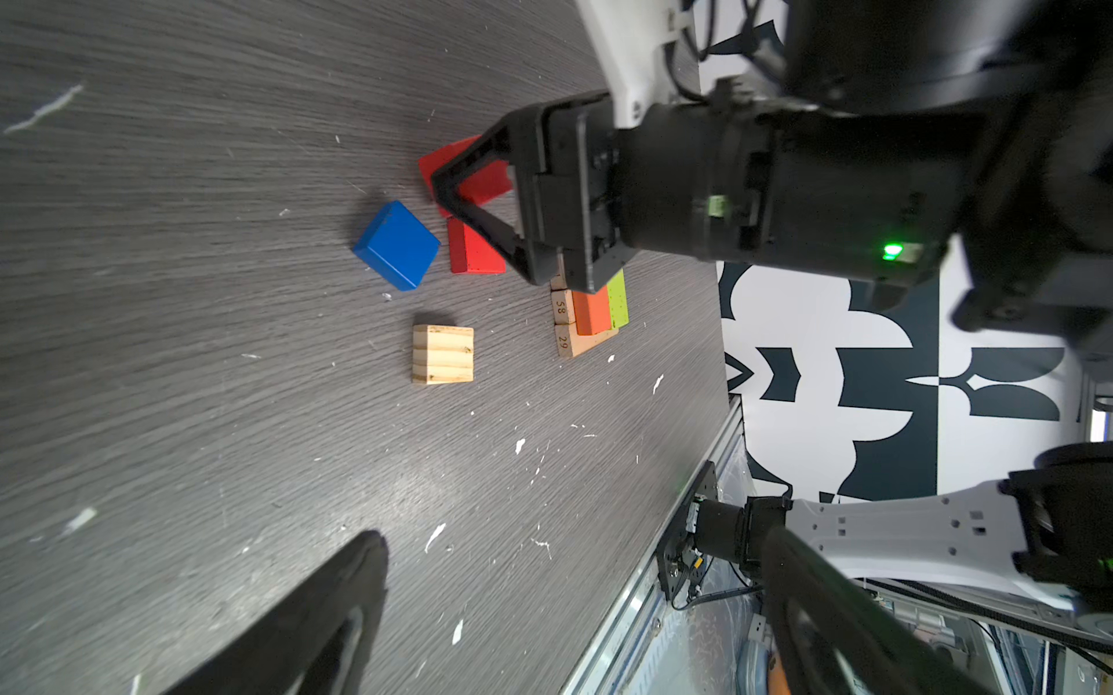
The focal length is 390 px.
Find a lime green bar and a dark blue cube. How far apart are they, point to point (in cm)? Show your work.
Lime green bar: at (620, 307), depth ≈ 33.2 cm
Dark blue cube: at (396, 247), depth ≈ 18.6 cm
Gap across the image ≈ 12.8 cm
Depth gap = 33.2 - 18.6 = 14.6 cm
Straight-line distance = sqrt(gap across the image^2 + depth gap^2) = sqrt(12.8^2 + 14.6^2) = 19.4 cm
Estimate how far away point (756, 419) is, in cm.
74.9
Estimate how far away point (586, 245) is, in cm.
14.8
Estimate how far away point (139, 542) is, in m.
0.127
